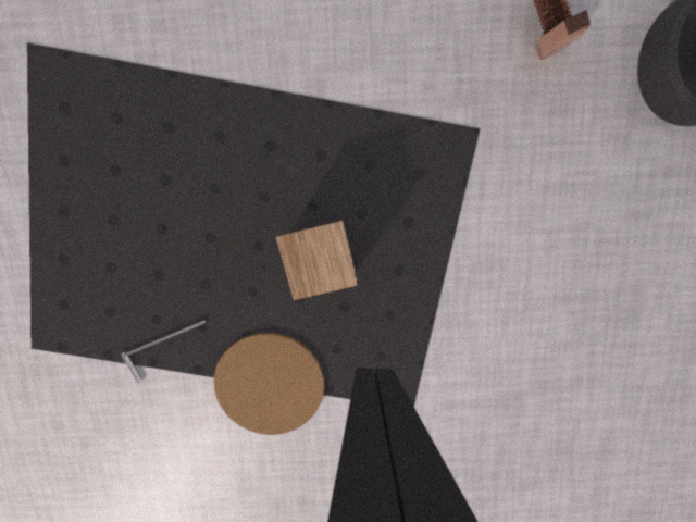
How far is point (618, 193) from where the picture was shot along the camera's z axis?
20.2 centimetres

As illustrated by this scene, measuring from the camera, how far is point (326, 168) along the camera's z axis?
0.20m

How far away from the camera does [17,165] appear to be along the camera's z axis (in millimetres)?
199

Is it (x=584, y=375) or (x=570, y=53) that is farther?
(x=584, y=375)

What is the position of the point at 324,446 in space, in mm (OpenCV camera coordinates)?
(-21, 167, 237)

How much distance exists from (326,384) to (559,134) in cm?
26.8

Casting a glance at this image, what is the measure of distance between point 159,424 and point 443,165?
12.78 inches

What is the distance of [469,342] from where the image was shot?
0.725ft

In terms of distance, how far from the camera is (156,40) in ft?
0.61

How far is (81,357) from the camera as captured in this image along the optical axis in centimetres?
22.3

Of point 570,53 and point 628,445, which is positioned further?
point 628,445

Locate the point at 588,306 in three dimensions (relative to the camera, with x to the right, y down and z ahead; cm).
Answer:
(19.8, 3.7, 21.6)

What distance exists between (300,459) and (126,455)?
0.16 m

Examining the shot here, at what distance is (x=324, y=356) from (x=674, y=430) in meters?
0.32

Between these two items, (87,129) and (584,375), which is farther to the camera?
(584,375)

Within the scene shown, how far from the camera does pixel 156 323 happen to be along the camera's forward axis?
217mm

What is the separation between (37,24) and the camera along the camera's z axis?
0.18m

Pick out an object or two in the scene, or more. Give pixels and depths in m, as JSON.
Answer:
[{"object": "coaster", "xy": [269, 383], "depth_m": 0.222}, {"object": "block", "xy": [318, 260], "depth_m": 0.167}, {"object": "hex key", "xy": [152, 343], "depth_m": 0.216}, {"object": "bolt", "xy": [558, 26], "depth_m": 0.165}]
